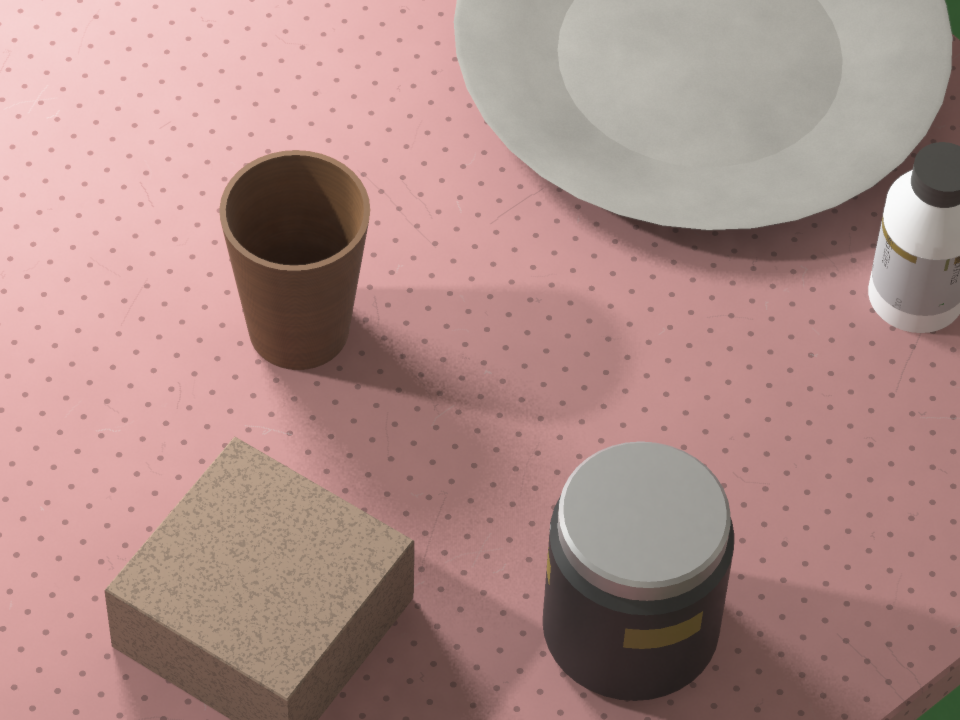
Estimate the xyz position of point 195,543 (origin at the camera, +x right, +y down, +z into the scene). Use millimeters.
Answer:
(-130, 84, 1534)

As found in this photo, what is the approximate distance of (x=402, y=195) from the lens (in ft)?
5.633

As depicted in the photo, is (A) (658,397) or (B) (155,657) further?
(A) (658,397)

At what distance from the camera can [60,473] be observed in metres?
1.617

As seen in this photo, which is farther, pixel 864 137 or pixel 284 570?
pixel 864 137

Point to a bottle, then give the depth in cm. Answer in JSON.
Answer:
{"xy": [920, 245], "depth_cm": 161.8}

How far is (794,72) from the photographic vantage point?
5.788 ft

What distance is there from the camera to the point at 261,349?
1.650 metres

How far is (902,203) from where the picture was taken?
161.9 cm

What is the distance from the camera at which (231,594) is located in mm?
1519

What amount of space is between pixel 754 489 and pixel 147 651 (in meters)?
0.305

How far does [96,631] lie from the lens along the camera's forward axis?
156.8cm

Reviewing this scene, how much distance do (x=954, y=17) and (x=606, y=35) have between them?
129.0cm

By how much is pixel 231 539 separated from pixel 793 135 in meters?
0.398

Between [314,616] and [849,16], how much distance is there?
0.486 metres

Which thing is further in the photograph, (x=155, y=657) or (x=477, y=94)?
(x=477, y=94)

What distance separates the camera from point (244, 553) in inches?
60.30

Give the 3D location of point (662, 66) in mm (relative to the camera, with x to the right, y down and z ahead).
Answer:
(96, -155, 1764)

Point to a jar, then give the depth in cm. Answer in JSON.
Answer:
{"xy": [637, 571], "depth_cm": 147.2}
